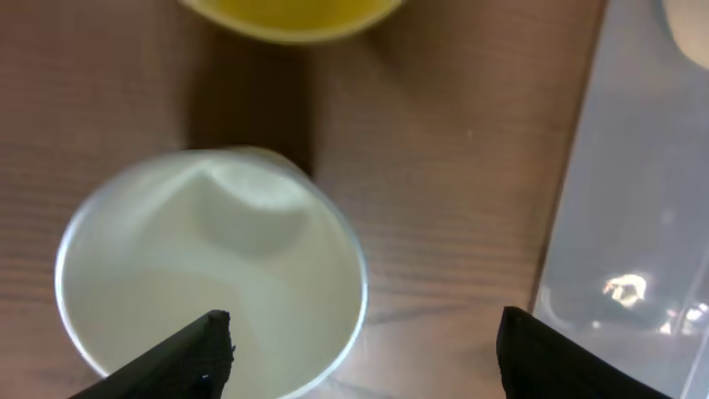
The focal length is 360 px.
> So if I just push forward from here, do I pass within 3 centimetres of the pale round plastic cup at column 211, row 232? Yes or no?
No
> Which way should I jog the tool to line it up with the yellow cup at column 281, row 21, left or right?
Left
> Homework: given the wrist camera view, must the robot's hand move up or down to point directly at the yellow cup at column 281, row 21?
Up
